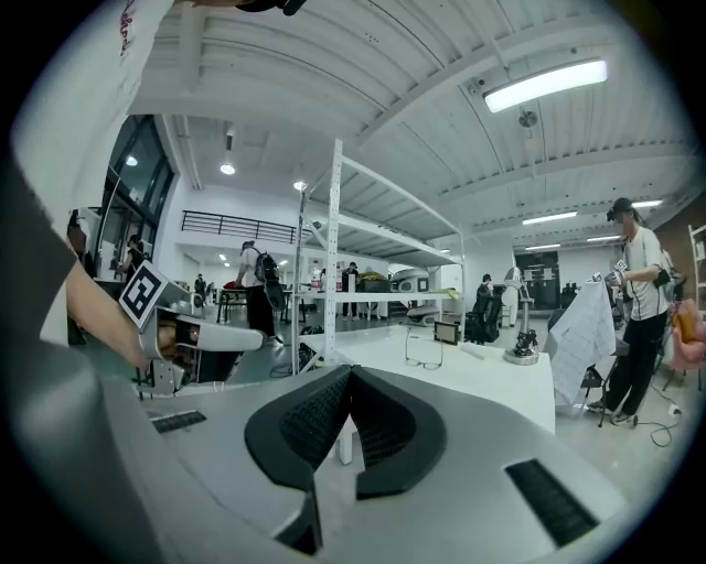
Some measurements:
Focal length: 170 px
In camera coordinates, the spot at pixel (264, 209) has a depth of 5.58 meters.
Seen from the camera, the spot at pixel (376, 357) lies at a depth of 0.65 meters.
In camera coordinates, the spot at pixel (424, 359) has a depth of 0.61 meters.
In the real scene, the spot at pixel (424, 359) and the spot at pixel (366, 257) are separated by 1.28 meters, point to point.
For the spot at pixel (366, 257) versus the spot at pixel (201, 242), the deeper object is the spot at pixel (201, 242).
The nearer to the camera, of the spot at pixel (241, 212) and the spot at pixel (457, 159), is the spot at pixel (457, 159).
